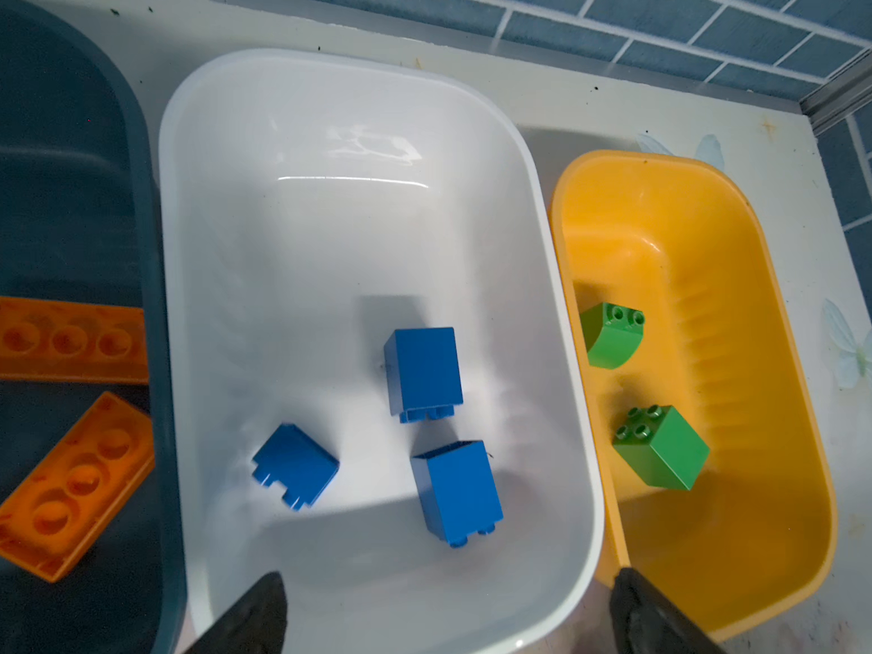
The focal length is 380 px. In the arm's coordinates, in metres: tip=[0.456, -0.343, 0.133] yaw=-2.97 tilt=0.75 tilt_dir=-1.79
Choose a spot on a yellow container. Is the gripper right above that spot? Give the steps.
Yellow container: at (740, 293)
Going straight down, the gripper lands at: (372, 516)
Offset right in the picture ≈ 0.234 m
Offset up in the picture ≈ 0.127 m
Picture right, in the arm's axes = (cos(yaw), sin(yaw)) = (cos(-2.97), sin(-2.97)) = (-0.985, -0.171)
Picture up, in the arm's axes = (-sin(yaw), cos(yaw)) = (0.171, -0.985)
Move = offset right × picture right + offset up × picture up = 0.234 × (-0.985, -0.171) + 0.127 × (0.171, -0.985) = (-0.209, -0.165) m
Goal = tip + move = (0.456, -0.343) + (-0.209, -0.165) = (0.247, -0.508) m
Distance to move = √((-0.209)² + (-0.165)²) = 0.266 m
Lined up (within 0.02 m)? 0.266 ≥ 0.02, so no
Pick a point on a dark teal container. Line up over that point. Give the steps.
Dark teal container: at (39, 175)
Going straight down, the gripper lands at: (372, 516)
Offset right in the picture ≈ -0.159 m
Offset up in the picture ≈ 0.148 m
Picture right, in the arm's axes = (cos(yaw), sin(yaw)) = (cos(-2.97), sin(-2.97)) = (-0.985, -0.171)
Picture up, in the arm's axes = (-sin(yaw), cos(yaw)) = (0.171, -0.985)
Move = offset right × picture right + offset up × picture up = -0.159 × (-0.985, -0.171) + 0.148 × (0.171, -0.985) = (0.182, -0.119) m
Goal = tip + move = (0.456, -0.343) + (0.182, -0.119) = (0.638, -0.462) m
Distance to move = √(0.182² + (-0.119)²) = 0.217 m
Already lined up (within 0.02 m)? 0.217 ≥ 0.02, so no
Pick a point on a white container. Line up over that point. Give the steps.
White container: at (331, 175)
Going straight down, the gripper lands at: (372, 516)
Offset right in the picture ≈ -0.032 m
Offset up in the picture ≈ 0.170 m
Picture right, in the arm's axes = (cos(yaw), sin(yaw)) = (cos(-2.97), sin(-2.97)) = (-0.985, -0.171)
Picture up, in the arm's axes = (-sin(yaw), cos(yaw)) = (0.171, -0.985)
Move = offset right × picture right + offset up × picture up = -0.032 × (-0.985, -0.171) + 0.170 × (0.171, -0.985) = (0.061, -0.162) m
Goal = tip + move = (0.456, -0.343) + (0.061, -0.162) = (0.517, -0.505) m
Distance to move = √(0.061² + (-0.162)²) = 0.173 m
Already lined up (within 0.02 m)? 0.173 ≥ 0.02, so no
